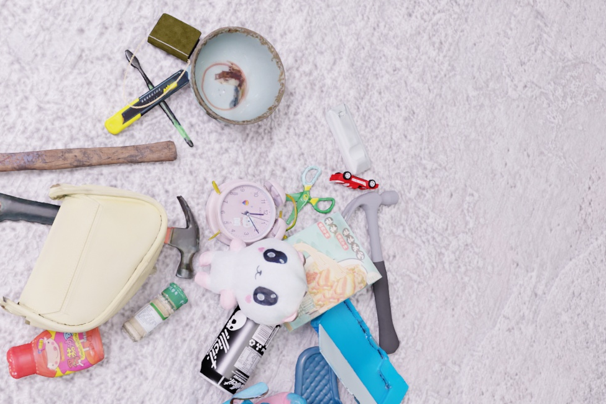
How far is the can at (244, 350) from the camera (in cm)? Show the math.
Edge pixels: (253, 321), (215, 385)
Real span across the line of sight ≈ 12.5 cm
Span in the image = √((253 - 215)² + (385 - 321)²) = 74 px
Focal length ≈ 570 px
Distance = focal length × real span / span in the image = 570 × 12.5 / 74 = 96.3 cm
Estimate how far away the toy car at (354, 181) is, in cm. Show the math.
Edge pixels: (332, 174), (376, 188)
Real span across the line of sight ≈ 8.6 cm
Span in the image = √((376 - 332)² + (188 - 174)²) = 46 px
Distance = focal length × real span / span in the image = 570 × 8.6 / 46 = 106.6 cm
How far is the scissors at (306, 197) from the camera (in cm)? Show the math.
Edge pixels: (285, 220), (335, 200)
Real span across the line of sight ≈ 9.7 cm
Span in the image = √((335 - 285)² + (220 - 200)²) = 54 px
Distance = focal length × real span / span in the image = 570 × 9.7 / 54 = 102.4 cm
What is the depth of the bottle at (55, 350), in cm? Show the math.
Edge pixels: (6, 355), (103, 351)
Real span across the line of sight ≈ 14.5 cm
Span in the image = √((103 - 6)² + (355 - 351)²) = 97 px
Distance = focal length × real span / span in the image = 570 × 14.5 / 97 = 85.2 cm
